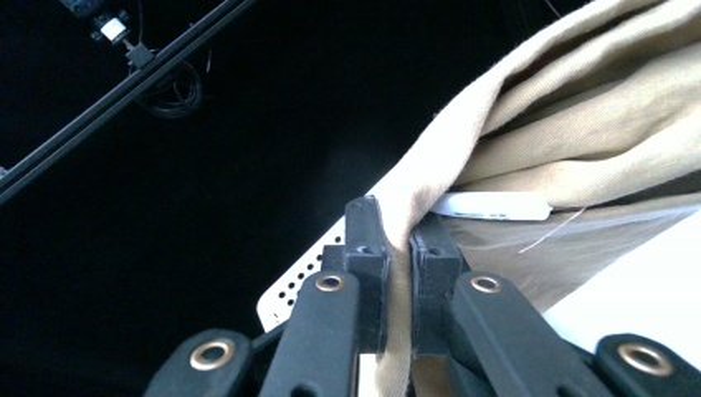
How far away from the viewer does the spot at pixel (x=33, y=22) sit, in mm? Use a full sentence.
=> The picture puts the spot at pixel (x=33, y=22) at a depth of 699mm.
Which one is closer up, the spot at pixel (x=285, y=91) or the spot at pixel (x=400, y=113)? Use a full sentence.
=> Looking at the spot at pixel (x=285, y=91) and the spot at pixel (x=400, y=113), the camera sits closer to the spot at pixel (x=285, y=91).
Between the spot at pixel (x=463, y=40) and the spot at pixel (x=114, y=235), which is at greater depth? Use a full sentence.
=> Looking at the spot at pixel (x=463, y=40) and the spot at pixel (x=114, y=235), the one further back is the spot at pixel (x=463, y=40).
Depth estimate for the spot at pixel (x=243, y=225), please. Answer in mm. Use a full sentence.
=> From the viewpoint of this photo, the spot at pixel (x=243, y=225) is 1026mm away.
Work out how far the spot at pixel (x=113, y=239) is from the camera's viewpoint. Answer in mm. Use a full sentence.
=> The range from the camera to the spot at pixel (x=113, y=239) is 896mm.
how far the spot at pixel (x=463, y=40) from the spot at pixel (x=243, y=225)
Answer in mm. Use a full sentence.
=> The estimated distance from the spot at pixel (x=243, y=225) to the spot at pixel (x=463, y=40) is 900mm.
